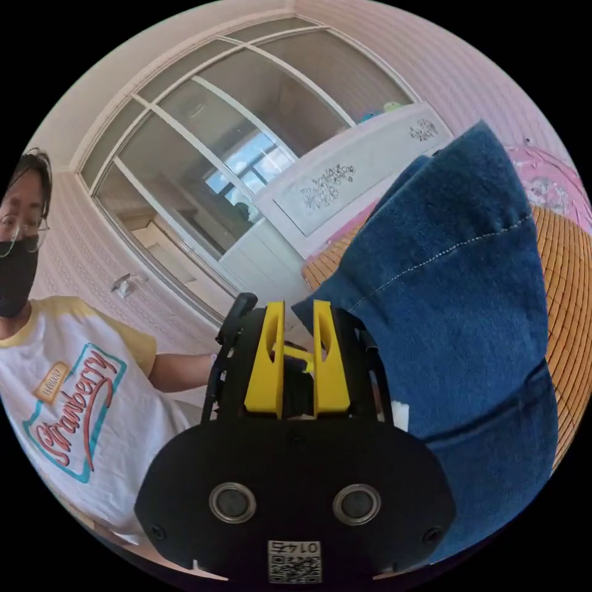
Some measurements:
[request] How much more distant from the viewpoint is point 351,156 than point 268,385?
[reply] Around 718 millimetres.
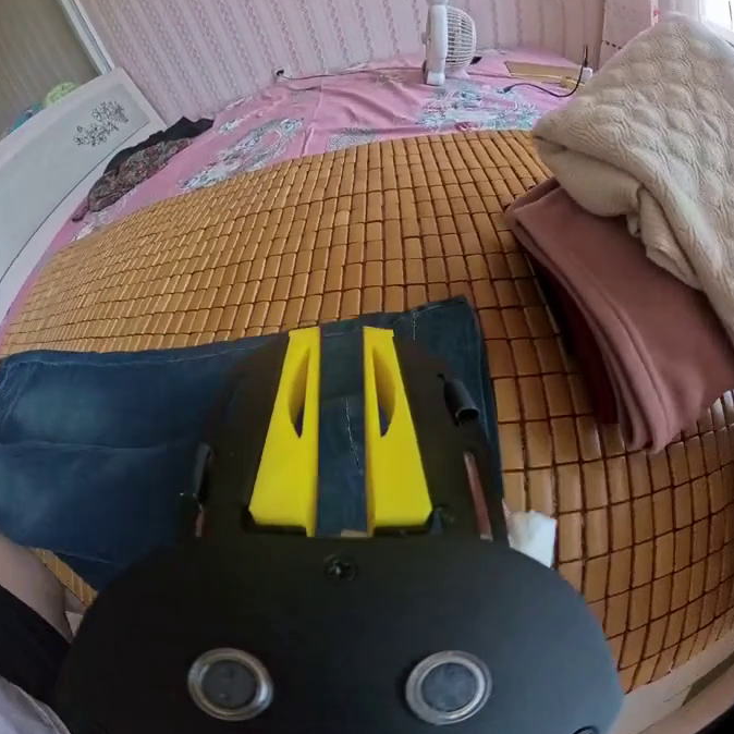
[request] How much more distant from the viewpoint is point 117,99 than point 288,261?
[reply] Around 421 millimetres.
